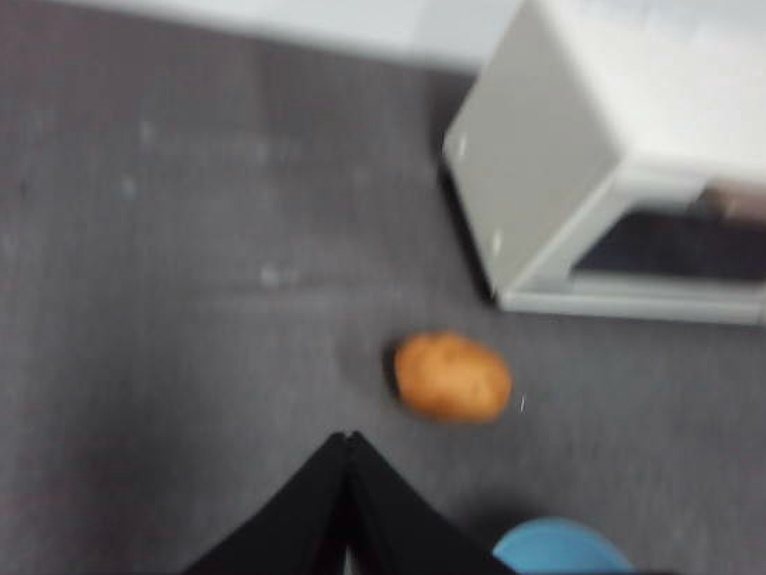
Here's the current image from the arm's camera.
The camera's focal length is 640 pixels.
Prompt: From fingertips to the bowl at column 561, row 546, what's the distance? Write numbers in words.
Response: thirty-four centimetres

